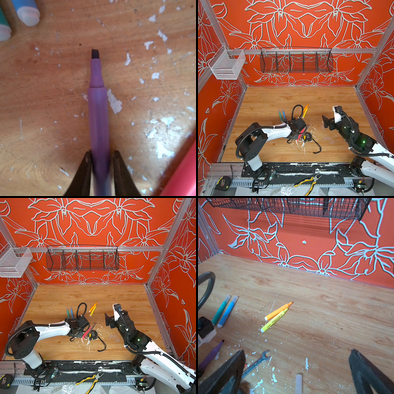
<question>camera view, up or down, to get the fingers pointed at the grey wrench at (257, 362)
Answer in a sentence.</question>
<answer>In the wrist camera frame, the gripper points at the grey wrench at (257, 362) by going down.</answer>
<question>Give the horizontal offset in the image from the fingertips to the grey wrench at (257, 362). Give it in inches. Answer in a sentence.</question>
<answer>Compared with the fingertips, the grey wrench at (257, 362) sits off to the side by 4.2 inches to the left.</answer>
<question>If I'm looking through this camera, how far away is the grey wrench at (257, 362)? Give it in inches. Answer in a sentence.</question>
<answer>From where the picture was taken, the grey wrench at (257, 362) is about 11.8 inches away.</answer>
